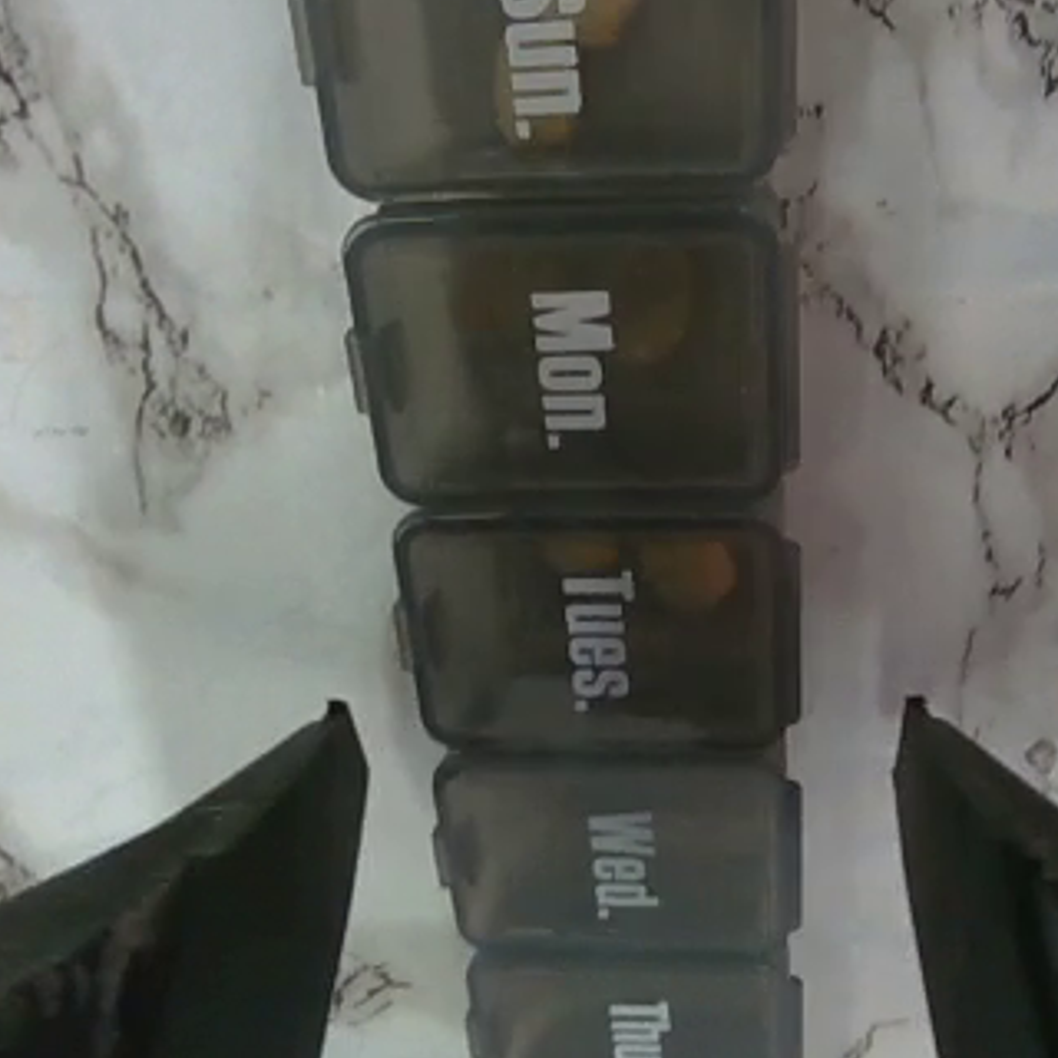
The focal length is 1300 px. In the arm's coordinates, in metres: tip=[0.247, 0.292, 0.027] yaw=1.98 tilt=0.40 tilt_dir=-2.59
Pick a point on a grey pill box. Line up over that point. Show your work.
Grey pill box: at (550, 8)
Spot straight below the gripper: (627, 747)
Error right in the image: about -0.002 m
Error up in the image: about 0.078 m
Image right, in the arm's axes = (cos(yaw), sin(yaw)) = (cos(1.98), sin(1.98)) = (-0.398, 0.917)
Image up, in the arm's axes = (-sin(yaw), cos(yaw)) = (-0.917, -0.398)
Move = error right * image right + error up * image up = -0.002 * (-0.398, 0.917) + 0.078 * (-0.917, -0.398) = (-0.071, -0.033) m
Goal = tip + move = (0.247, 0.292) + (-0.071, -0.033) = (0.176, 0.259) m
Length of the move = sqrt((-0.071)^2 + (-0.033)^2) = 0.078 m
Lined up before moving (within 0.02 m)? 0.078 >= 0.02, so no
